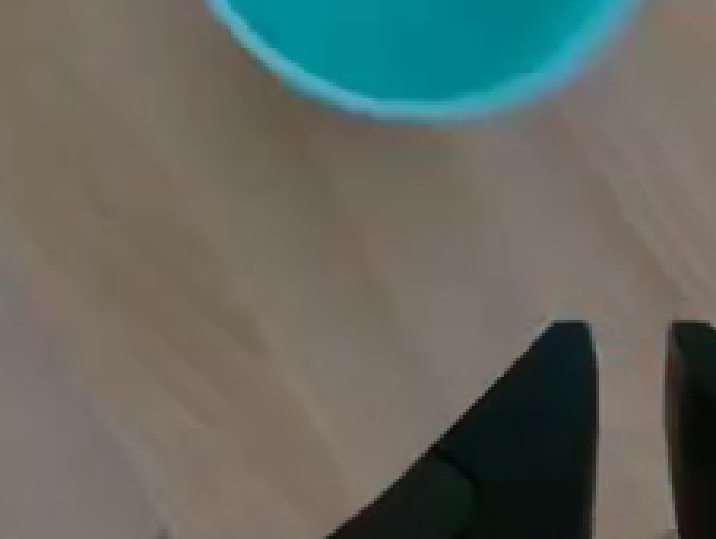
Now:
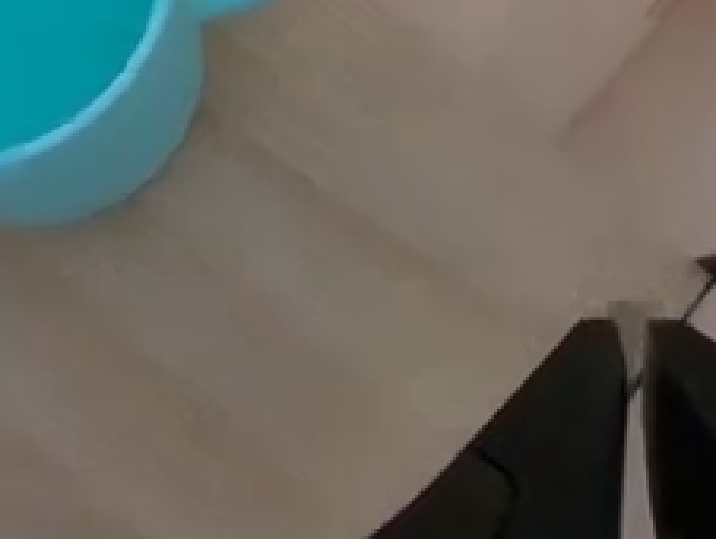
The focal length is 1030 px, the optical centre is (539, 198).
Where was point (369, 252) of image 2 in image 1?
[612, 239]
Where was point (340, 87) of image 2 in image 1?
[648, 69]
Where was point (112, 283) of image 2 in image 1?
[370, 179]
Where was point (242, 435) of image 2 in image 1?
[434, 367]
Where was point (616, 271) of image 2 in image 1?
out of view
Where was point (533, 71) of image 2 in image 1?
out of view
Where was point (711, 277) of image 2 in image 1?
out of view
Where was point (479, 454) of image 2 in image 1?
on the gripper
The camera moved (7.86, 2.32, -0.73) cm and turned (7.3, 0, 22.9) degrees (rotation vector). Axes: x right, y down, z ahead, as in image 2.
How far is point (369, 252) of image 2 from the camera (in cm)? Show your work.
Same point in image 1: (612, 239)
Lens distortion: small
Corrected for the turn = (612, 239) rotated by (-7.3, 0, -22.9) degrees = (649, 336)
Shift in x = 649 − 369 = 280 px
Pixels from centre = 649 − 539 = 110 px
Depth = (focal length × move right − pixels from centre × move ahead) ÷ shift = (1030 × 7.86 − 110 × (-0.73)) ÷ 280 = (8095.8 − (-80.3)) ÷ 280 = 8176.1 ÷ 280 = 29.2 cm
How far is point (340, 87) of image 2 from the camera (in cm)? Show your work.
Same point in image 1: (648, 69)
Lens distortion: small
Corrected for the turn = (648, 69) rotated by (-7.3, 0, -22.9) degrees = (614, 166)
Shift in x = 614 − 340 = 274 px
Pixels from centre = 614 − 539 = 75 px
Depth = (focal length × move right − pixels from centre × move ahead) ÷ shift = (1030 × 7.86 − 75 × (-0.73)) ÷ 274 = (8095.8 − (-54.75)) ÷ 274 = 8150.55 ÷ 274 = 29.7 cm
